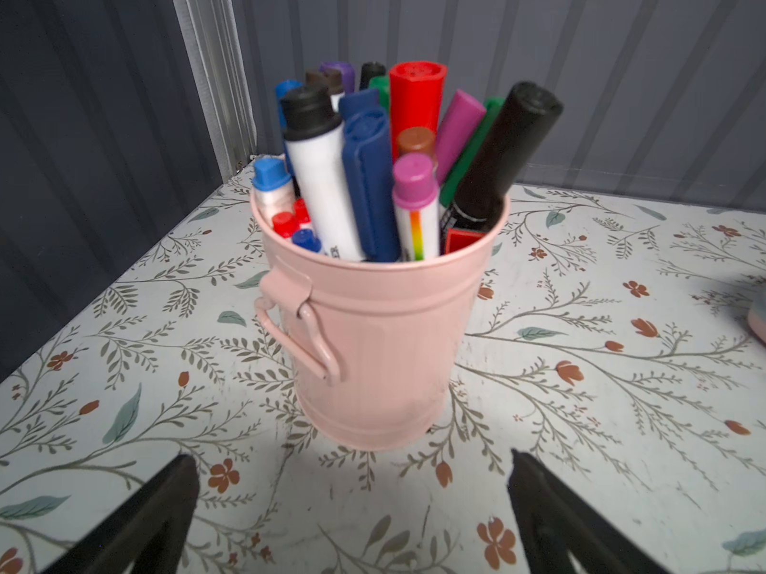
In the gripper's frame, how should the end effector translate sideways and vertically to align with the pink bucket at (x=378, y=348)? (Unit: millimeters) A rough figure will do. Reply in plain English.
Shift 9 mm to the right and 22 mm up.
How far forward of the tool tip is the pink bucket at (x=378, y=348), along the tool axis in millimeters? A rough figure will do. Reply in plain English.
25 mm forward.
